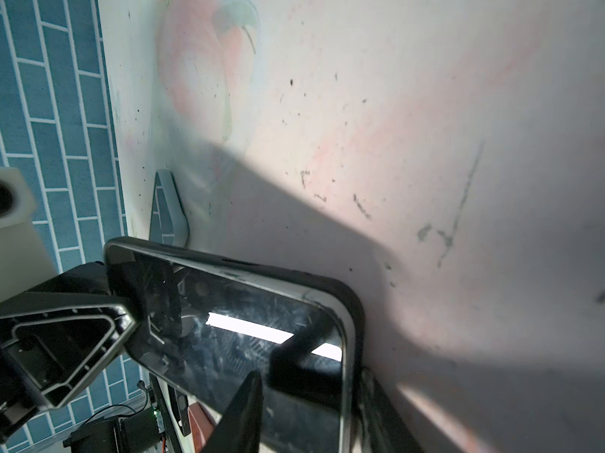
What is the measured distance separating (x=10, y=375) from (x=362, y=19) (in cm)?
21.3

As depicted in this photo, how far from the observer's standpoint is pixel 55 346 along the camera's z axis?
0.441 ft

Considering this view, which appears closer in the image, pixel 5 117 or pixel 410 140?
pixel 410 140

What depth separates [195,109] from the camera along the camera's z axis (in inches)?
7.48

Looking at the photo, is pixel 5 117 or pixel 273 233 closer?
pixel 273 233

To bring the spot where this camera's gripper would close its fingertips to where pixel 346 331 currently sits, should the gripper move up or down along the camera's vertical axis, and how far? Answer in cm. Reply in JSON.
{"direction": "up", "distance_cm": 2.2}

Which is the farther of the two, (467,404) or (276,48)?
(276,48)

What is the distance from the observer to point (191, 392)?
0.13 metres

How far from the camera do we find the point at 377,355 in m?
0.09

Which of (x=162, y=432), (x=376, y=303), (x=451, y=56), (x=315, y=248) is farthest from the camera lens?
(x=162, y=432)

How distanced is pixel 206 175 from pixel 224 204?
34mm

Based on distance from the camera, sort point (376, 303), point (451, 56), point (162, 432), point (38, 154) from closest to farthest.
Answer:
point (451, 56), point (376, 303), point (162, 432), point (38, 154)

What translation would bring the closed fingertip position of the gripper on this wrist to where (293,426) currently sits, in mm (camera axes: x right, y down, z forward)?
(-4, 18, 3)

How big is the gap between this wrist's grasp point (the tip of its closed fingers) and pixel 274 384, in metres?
0.01

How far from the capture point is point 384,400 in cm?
7.3

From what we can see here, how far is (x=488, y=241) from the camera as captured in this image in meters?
0.06

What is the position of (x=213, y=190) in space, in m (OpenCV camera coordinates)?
(-0.062, -0.023, 0.182)

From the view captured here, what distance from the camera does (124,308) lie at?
0.13m

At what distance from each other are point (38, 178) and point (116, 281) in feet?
1.91

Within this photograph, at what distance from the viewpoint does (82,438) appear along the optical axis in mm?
404

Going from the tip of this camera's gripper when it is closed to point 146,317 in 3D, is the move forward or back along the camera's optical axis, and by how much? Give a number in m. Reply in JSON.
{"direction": "forward", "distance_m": 0.044}

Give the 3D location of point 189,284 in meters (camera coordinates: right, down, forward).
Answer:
(-0.051, 0.025, 0.115)

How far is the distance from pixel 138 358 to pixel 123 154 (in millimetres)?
457

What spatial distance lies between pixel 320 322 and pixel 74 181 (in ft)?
2.29

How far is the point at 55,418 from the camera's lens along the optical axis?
25.80 inches

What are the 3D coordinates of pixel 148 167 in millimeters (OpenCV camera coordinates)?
(-201, -72, 339)

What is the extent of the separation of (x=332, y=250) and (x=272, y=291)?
28 millimetres
